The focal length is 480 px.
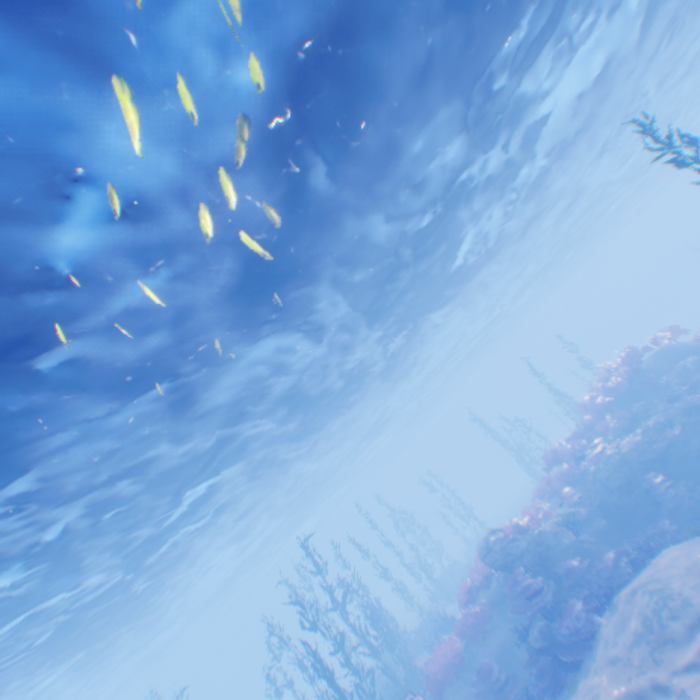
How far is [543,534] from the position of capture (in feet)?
53.6

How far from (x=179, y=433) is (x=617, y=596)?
13046mm

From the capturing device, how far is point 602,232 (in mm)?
52152

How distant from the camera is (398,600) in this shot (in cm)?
5043

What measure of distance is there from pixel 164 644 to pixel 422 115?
57449mm

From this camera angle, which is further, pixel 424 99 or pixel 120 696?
pixel 120 696

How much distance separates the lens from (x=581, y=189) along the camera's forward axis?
99.7 ft

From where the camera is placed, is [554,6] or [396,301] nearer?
[554,6]

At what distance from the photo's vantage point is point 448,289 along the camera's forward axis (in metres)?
25.8

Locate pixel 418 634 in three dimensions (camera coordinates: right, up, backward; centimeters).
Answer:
(389, -1640, -2830)

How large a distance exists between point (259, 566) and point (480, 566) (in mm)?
46183

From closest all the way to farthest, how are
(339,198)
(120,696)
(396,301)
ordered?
(339,198) < (396,301) < (120,696)

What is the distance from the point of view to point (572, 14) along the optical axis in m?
13.6

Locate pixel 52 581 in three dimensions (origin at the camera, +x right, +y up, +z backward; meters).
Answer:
(-10.79, -8.35, -17.37)

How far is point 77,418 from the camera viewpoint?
11.2 m

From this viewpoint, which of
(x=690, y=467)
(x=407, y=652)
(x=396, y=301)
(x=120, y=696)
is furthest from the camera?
(x=120, y=696)

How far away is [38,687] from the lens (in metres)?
27.2

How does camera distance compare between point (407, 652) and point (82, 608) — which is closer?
point (82, 608)

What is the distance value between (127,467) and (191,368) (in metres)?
4.43

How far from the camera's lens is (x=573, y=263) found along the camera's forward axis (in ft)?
181

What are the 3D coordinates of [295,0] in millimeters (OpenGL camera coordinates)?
(-843, 5365, -7329)

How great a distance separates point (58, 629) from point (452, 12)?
27.9 metres

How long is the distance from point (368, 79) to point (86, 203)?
19.6 feet
